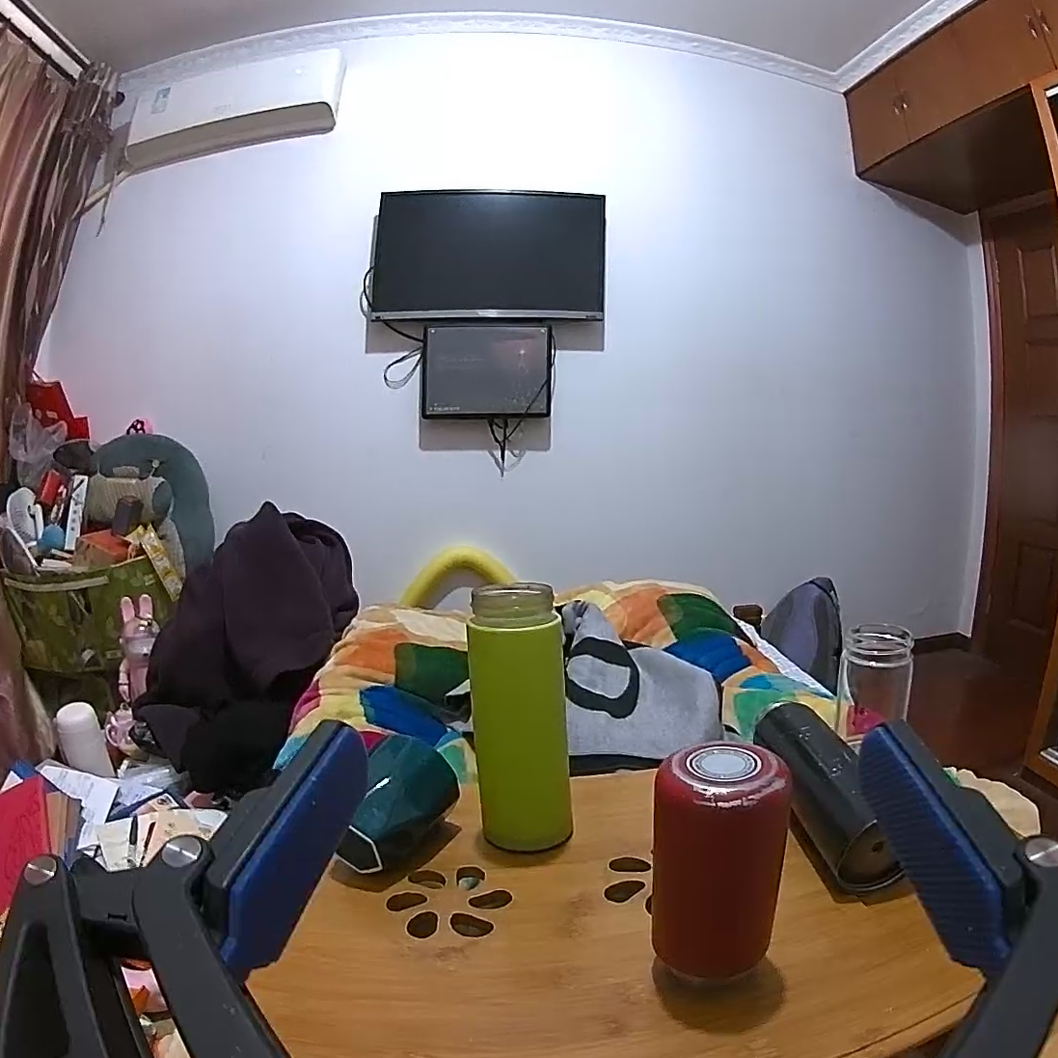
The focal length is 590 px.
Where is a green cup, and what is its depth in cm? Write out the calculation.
Location: (519, 718)
Opposite edges: (472, 720), (565, 715)
Size in the image = sqrt((565 - 472)**2 + (720 - 715)**2) = 93 px
Physical size ~ 6.1 cm
Distance from the camera = focal length * physical size / size in the image = 590 * 6.1 / 93 = 38.7 cm
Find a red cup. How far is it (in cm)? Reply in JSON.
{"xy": [718, 865], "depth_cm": 22.0}
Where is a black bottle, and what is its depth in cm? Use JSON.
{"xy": [827, 807], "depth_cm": 33.6}
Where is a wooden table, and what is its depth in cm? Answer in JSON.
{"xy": [538, 1024], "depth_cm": 21.7}
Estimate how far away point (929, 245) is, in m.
2.076
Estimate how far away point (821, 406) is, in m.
2.080
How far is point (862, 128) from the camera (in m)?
1.810
